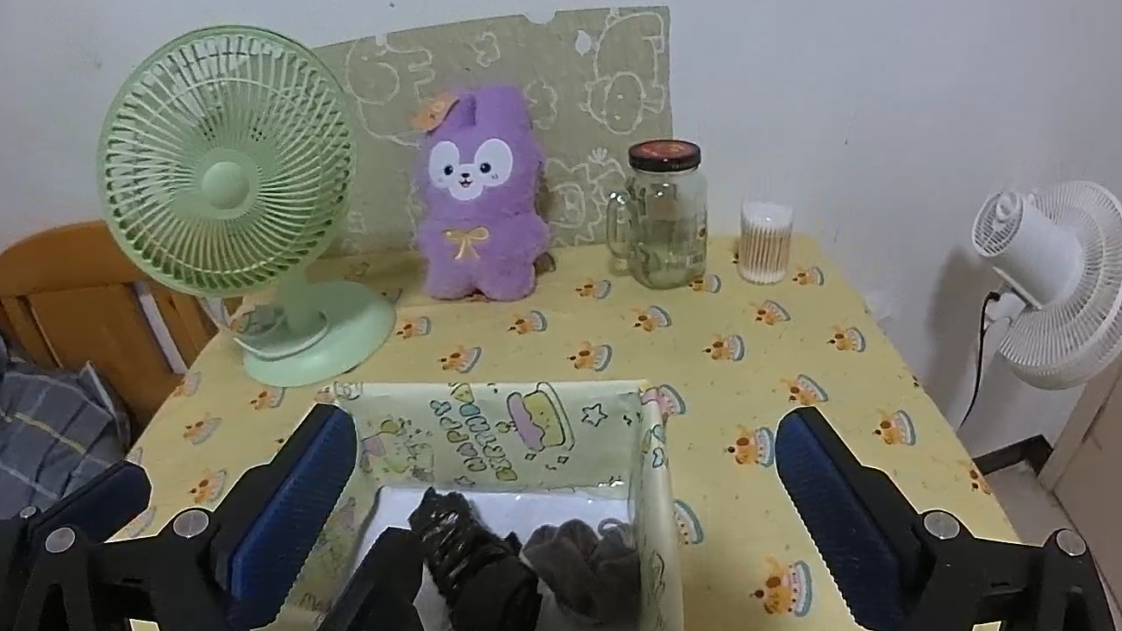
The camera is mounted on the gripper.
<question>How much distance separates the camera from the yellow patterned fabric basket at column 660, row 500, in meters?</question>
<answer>0.209 m.</answer>
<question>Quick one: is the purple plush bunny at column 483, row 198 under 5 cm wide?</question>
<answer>No.</answer>
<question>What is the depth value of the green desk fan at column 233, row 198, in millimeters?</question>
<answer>325 mm.</answer>
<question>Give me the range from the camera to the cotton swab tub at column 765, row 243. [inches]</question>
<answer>20.4 in.</answer>
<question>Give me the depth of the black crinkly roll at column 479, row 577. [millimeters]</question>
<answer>228 mm.</answer>
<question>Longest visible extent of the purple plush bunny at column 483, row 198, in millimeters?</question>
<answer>224 mm.</answer>
